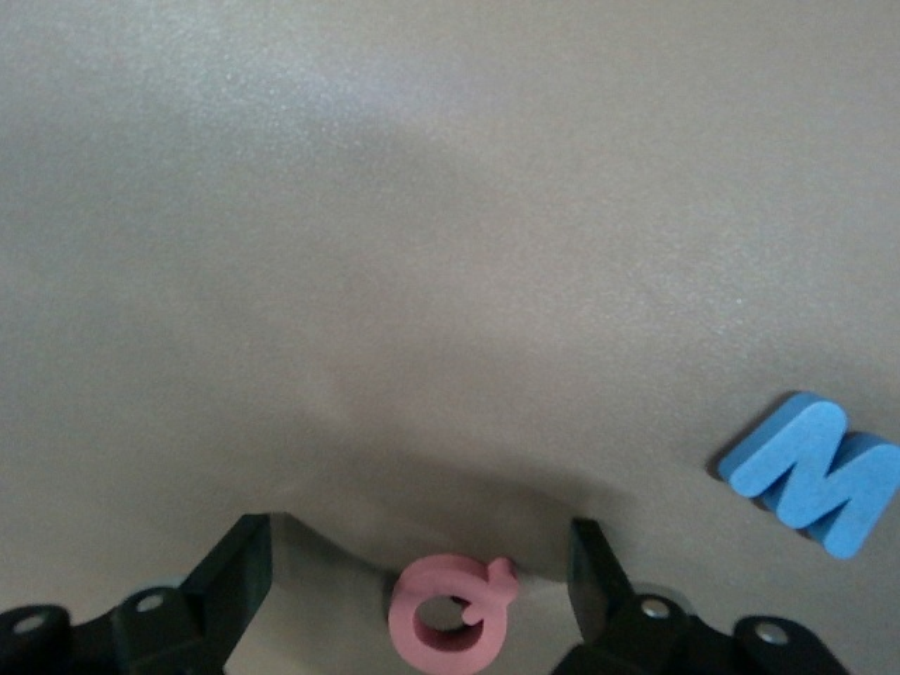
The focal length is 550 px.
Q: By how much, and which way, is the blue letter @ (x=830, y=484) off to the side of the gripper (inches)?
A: Right: 4.1 inches.
